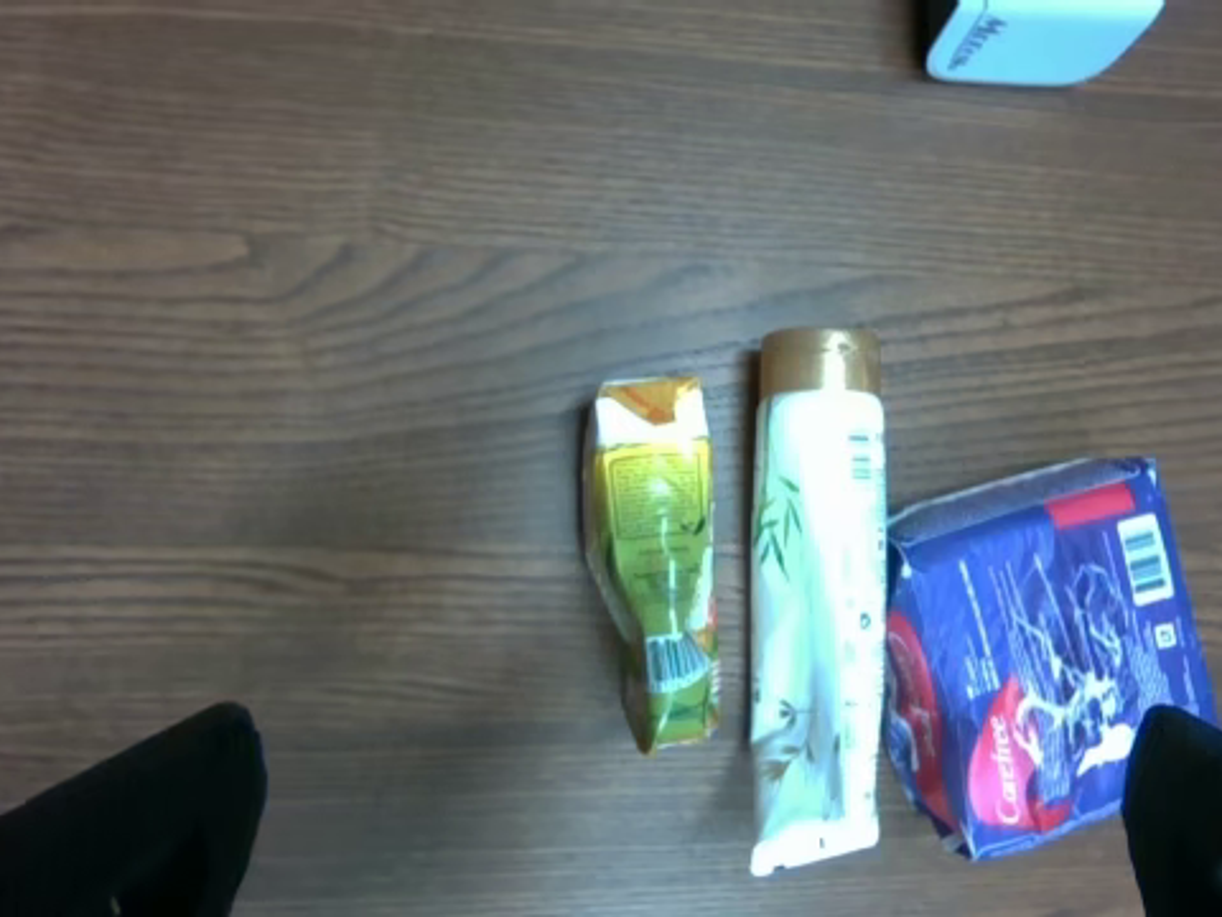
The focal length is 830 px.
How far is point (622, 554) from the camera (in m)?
0.287
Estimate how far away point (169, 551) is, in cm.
31.6
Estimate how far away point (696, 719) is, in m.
0.286
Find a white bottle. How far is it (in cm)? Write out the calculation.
Location: (821, 447)
Edges: (818, 329), (818, 859)
Apparent size = 859 - 329 = 530 px
Real size: about 19.6 cm
Depth = focal length * real size / apparent size = 830 * 19.6 / 530 = 30.7 cm
